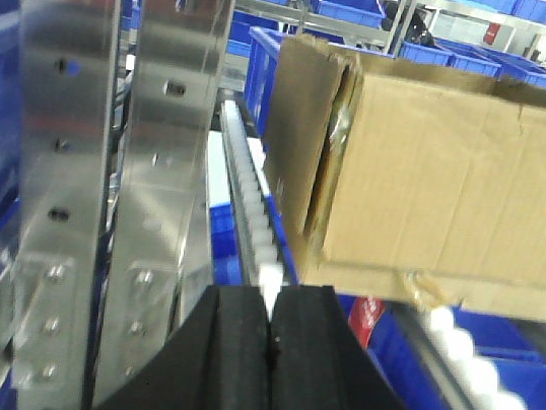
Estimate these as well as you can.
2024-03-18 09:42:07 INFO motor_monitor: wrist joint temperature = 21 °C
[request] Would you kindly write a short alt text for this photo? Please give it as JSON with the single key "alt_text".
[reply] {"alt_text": "A gripper's view of a cardboard box on a rack with rollers, beside metal uprights with slots."}
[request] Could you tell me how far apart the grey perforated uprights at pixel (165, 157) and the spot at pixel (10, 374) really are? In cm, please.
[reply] approximately 21.0 cm
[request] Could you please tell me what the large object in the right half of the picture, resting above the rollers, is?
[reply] A cardboard box
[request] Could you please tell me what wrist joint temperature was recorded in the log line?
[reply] 21 °C
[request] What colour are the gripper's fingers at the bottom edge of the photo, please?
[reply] The gripper's fingers are black.
